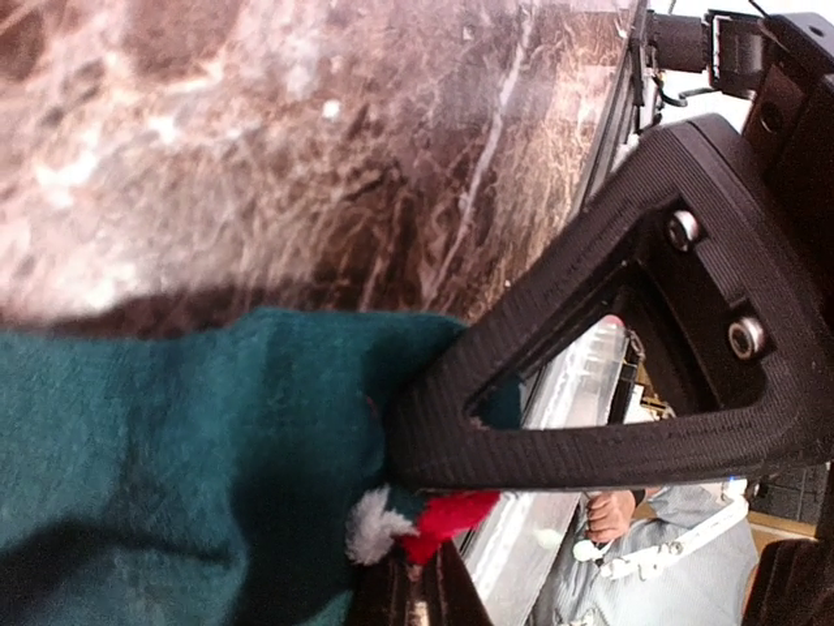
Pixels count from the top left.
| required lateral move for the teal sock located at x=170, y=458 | left |
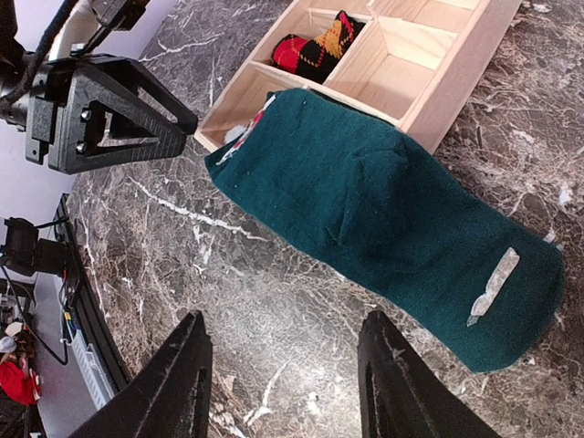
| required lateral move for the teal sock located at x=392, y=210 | right |
